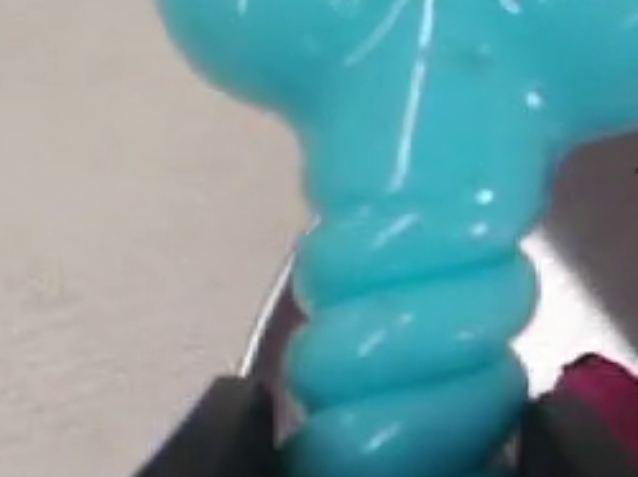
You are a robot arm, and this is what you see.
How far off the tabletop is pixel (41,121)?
About 0.0 cm.
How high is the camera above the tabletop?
About 30.8 cm.
